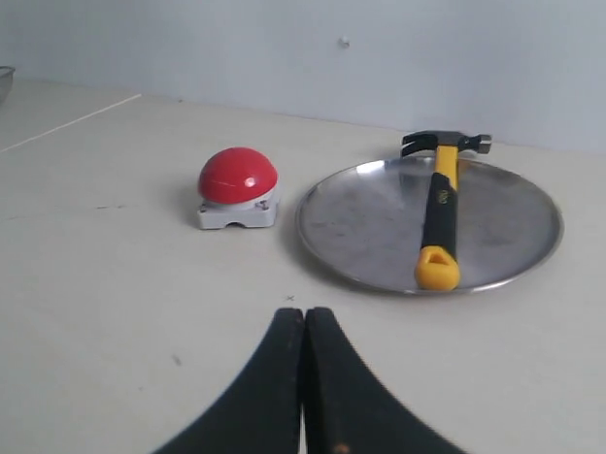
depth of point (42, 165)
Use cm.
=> 75.5 cm.
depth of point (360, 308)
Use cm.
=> 41.5 cm.
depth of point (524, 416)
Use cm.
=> 32.0 cm.
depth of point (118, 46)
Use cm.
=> 101.4 cm.
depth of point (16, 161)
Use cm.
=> 78.2 cm.
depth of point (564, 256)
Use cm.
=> 44.4 cm.
